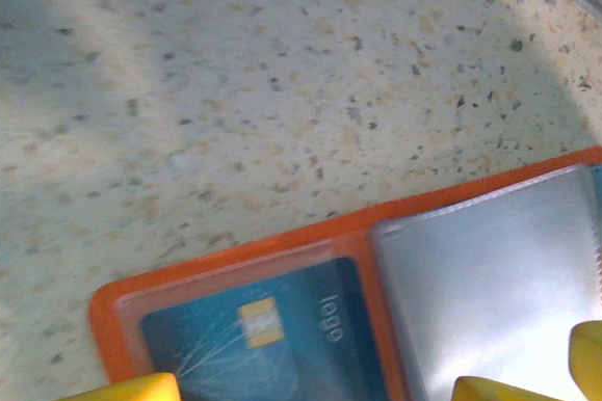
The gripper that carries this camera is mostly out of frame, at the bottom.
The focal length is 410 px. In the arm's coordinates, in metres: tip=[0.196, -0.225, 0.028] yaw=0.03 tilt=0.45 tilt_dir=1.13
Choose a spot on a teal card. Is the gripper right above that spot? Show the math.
Teal card: at (278, 384)
Going straight down, the gripper lands at: (302, 371)
Gap right in the picture ~ -0.007 m
Gap up in the picture ~ -0.003 m
Picture right, in the arm's axes = (cos(yaw), sin(yaw)) = (cos(0.03), sin(0.03)) = (1.000, 0.030)
Picture up, in the arm's axes = (-sin(yaw), cos(yaw)) = (-0.030, 1.000)
Move = gap right * picture right + gap up * picture up = -0.007 * (1.000, 0.030) + (-0.003) * (-0.030, 1.000) = (-0.007, -0.003) m
Target = tip + move = (0.196, -0.225) + (-0.007, -0.003) = (0.189, -0.228) m
Distance to move = sqrt((-0.007)**2 + (-0.003)**2) = 0.008 m
Lined up (within 0.02 m)? 0.008 < 0.02, so yes
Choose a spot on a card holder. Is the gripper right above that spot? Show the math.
Card holder: at (475, 301)
Going straight down, the gripper lands at: (302, 371)
Gap right in the picture ~ 0.049 m
Gap up in the picture ~ 0.018 m
Picture right, in the arm's axes = (cos(yaw), sin(yaw)) = (cos(0.03), sin(0.03)) = (1.000, 0.030)
Picture up, in the arm's axes = (-sin(yaw), cos(yaw)) = (-0.030, 1.000)
Move = gap right * picture right + gap up * picture up = 0.049 * (1.000, 0.030) + 0.018 * (-0.030, 1.000) = (0.048, 0.019) m
Target = tip + move = (0.196, -0.225) + (0.048, 0.019) = (0.244, -0.206) m
Distance to move = sqrt(0.048**2 + 0.019**2) = 0.052 m
Lined up (within 0.02 m)? 0.052 >= 0.02, so no
